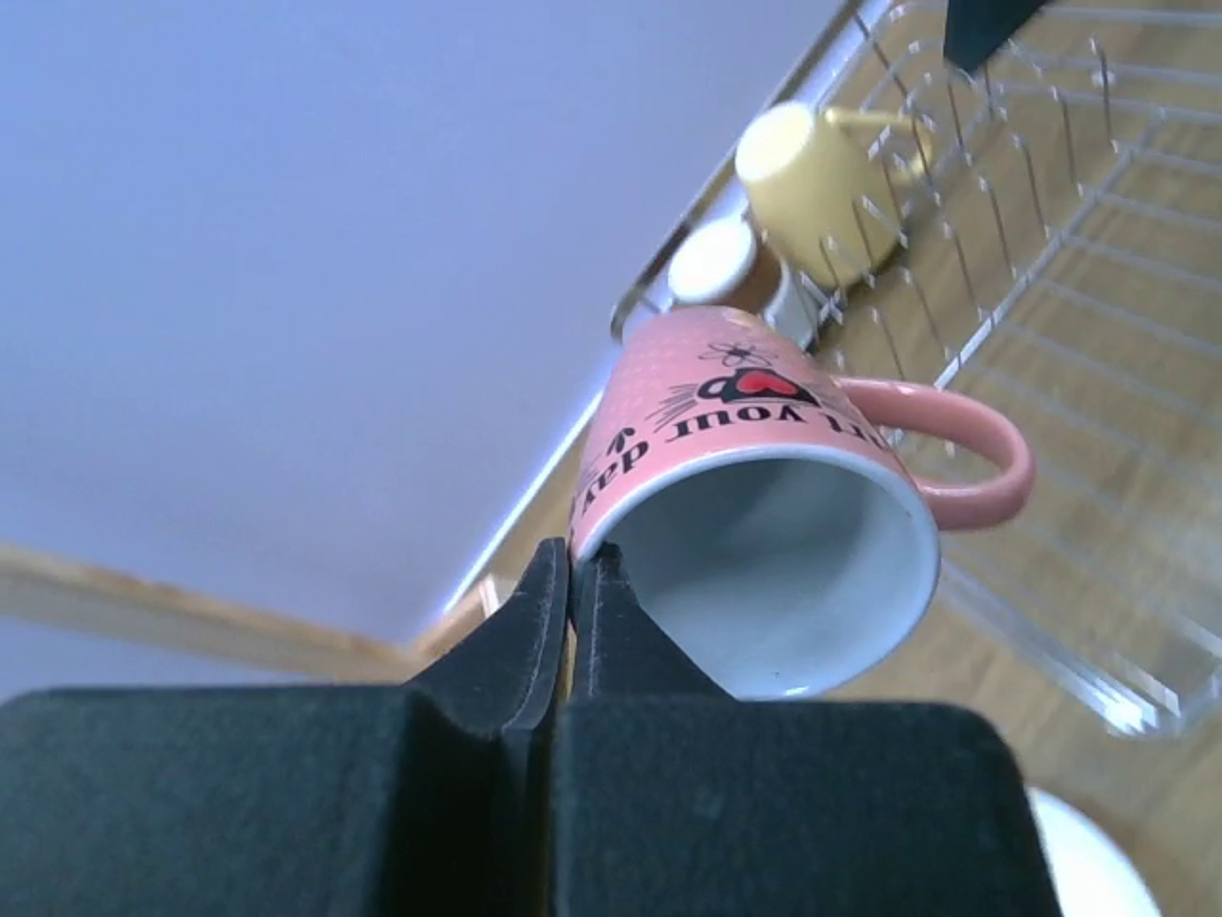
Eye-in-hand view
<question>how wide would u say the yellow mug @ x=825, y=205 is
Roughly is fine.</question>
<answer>12 centimeters</answer>
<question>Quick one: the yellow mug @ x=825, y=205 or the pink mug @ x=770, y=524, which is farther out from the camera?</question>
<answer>the yellow mug</answer>
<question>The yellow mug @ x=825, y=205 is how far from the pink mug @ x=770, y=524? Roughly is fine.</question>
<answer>36 centimeters</answer>
